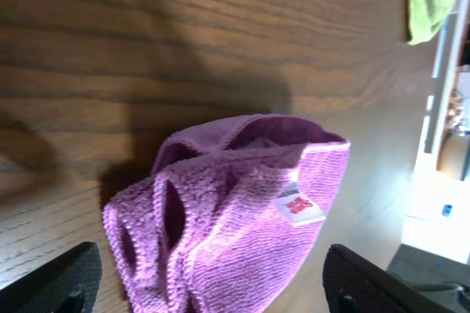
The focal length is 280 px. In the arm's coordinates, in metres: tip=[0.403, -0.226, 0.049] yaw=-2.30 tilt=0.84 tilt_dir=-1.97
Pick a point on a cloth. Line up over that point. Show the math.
Cloth: pixel (210, 251)
Going straight down, the gripper lands at: (148, 225)
Offset right in the picture ≈ 0.025 m
Offset up in the picture ≈ -0.018 m
Picture right, in the arm's axes = (cos(yaw), sin(yaw)) = (cos(-2.30), sin(-2.30)) = (-0.666, -0.746)
Picture up, in the arm's axes = (-sin(yaw), cos(yaw)) = (0.746, -0.666)
Move = offset right * picture right + offset up * picture up = 0.025 * (-0.666, -0.746) + (-0.018) * (0.746, -0.666) = (-0.030, -0.007) m
Target = tip + move = (0.403, -0.226) + (-0.030, -0.007) = (0.373, -0.233) m
Distance to move = sqrt((-0.030)^2 + (-0.007)^2) = 0.031 m
Lined up before moving (within 0.02 m)? 0.031 >= 0.02, so no
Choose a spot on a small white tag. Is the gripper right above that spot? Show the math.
Small white tag: pixel (298, 209)
Going straight down, the gripper lands at: (148, 225)
Offset right in the picture ≈ 0.055 m
Offset up in the picture ≈ 0.003 m
Picture right, in the arm's axes = (cos(yaw), sin(yaw)) = (cos(-2.30), sin(-2.30)) = (-0.666, -0.746)
Picture up, in the arm's axes = (-sin(yaw), cos(yaw)) = (0.746, -0.666)
Move = offset right * picture right + offset up * picture up = 0.055 * (-0.666, -0.746) + 0.003 * (0.746, -0.666) = (-0.034, -0.043) m
Target = tip + move = (0.403, -0.226) + (-0.034, -0.043) = (0.369, -0.269) m
Distance to move = sqrt((-0.034)^2 + (-0.043)^2) = 0.055 m
Lined up (within 0.02 m)? 0.055 >= 0.02, so no
